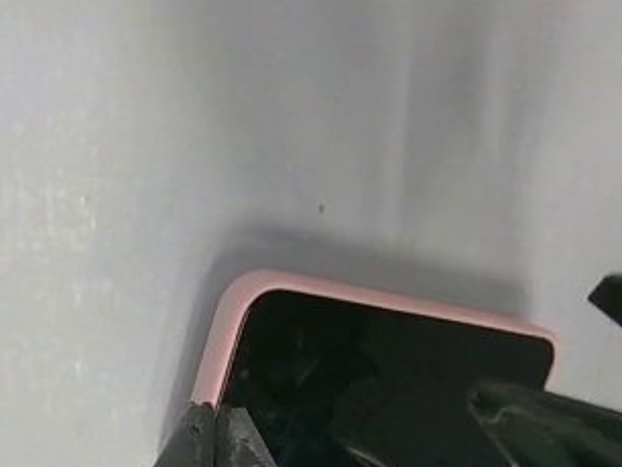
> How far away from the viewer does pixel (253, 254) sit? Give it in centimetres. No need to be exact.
23cm.
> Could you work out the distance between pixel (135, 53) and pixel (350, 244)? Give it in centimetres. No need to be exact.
9cm.
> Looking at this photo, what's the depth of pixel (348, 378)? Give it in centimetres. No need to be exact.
25cm.
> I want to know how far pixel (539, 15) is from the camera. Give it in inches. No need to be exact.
11in.
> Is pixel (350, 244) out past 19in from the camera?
No.
